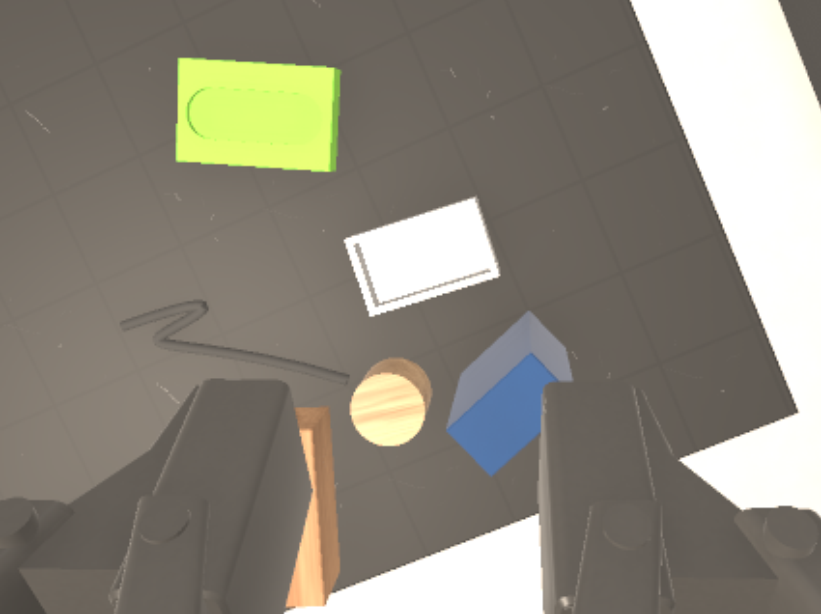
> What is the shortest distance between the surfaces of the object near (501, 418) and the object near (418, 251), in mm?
29
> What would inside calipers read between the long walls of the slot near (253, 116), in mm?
29
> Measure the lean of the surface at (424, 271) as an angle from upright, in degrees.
90
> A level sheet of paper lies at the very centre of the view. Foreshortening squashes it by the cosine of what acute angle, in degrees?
14
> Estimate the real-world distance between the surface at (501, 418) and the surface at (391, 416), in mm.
93
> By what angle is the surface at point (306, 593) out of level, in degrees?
0
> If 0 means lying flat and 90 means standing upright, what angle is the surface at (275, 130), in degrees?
0
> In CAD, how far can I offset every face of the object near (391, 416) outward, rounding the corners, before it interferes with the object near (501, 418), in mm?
20
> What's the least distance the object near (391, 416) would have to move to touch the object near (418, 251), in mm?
31
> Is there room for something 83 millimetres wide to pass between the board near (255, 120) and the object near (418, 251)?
No.
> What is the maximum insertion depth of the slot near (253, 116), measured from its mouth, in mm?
4
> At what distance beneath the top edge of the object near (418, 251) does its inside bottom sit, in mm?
15
